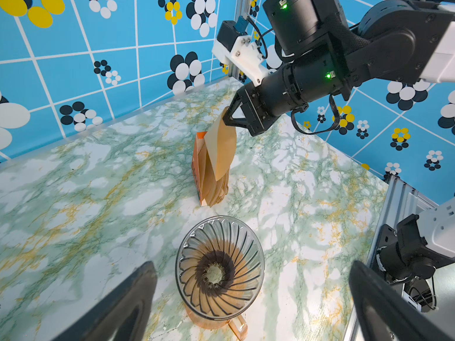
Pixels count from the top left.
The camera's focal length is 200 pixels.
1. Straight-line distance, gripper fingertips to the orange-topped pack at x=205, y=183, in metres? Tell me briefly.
0.371 metres from the fingertips.
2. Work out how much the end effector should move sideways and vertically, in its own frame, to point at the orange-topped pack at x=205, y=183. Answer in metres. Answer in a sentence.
The gripper should go 0.099 metres to the left and 0.163 metres down.
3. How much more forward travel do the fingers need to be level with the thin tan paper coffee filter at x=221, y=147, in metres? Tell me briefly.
I'd say 0.275 metres.
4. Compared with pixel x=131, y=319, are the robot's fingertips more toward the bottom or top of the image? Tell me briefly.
The robot's fingertips are nearer the top of the image than pixel x=131, y=319.
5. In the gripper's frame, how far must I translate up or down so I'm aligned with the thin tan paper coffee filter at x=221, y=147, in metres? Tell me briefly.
Move 0.060 metres down.
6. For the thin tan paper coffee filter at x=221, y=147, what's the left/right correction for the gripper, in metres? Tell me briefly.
Looks like 0.052 metres to the left.
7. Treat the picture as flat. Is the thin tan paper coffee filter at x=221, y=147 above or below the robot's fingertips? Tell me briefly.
The thin tan paper coffee filter at x=221, y=147 appears above the robot's fingertips in the picture.
